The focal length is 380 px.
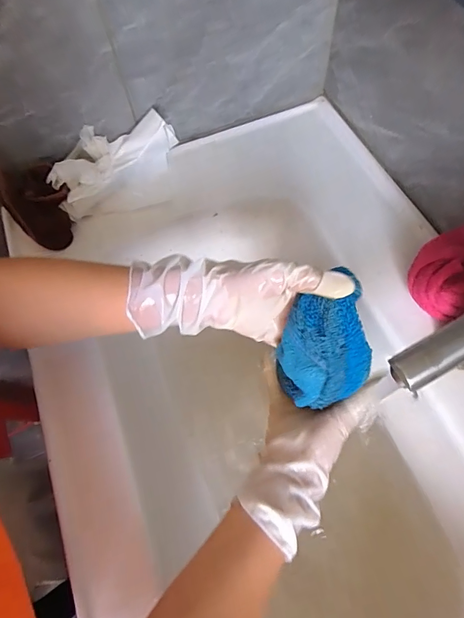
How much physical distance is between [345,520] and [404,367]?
243mm

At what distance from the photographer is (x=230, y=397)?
49.8 cm

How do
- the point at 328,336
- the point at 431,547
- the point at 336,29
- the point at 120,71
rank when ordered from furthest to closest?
the point at 336,29 > the point at 120,71 > the point at 431,547 > the point at 328,336

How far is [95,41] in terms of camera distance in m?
0.389

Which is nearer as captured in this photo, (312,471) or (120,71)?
(312,471)

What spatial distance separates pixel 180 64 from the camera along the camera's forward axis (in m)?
0.437

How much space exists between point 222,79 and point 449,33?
0.253 m

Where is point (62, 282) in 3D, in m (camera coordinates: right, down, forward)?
(-0.135, -0.022, 0.301)

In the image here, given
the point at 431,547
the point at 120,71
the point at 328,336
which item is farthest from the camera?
the point at 120,71

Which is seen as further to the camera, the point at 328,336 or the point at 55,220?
the point at 55,220

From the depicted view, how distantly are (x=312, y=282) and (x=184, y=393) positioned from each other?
269 millimetres

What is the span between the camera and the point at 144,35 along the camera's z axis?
0.400m

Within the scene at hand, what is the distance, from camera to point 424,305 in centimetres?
38.3

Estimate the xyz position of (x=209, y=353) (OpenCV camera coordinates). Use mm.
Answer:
(-30, 58, 492)

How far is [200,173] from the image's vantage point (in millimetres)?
517

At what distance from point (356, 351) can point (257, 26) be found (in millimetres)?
397

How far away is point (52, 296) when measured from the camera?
300mm

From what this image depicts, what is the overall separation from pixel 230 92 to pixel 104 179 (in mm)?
202

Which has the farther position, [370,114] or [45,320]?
[370,114]

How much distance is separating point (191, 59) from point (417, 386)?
0.428 metres

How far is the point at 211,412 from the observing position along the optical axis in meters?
0.492

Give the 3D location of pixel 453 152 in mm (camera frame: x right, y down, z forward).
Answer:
(230, -162, 384)

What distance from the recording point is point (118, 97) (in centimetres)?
44.4
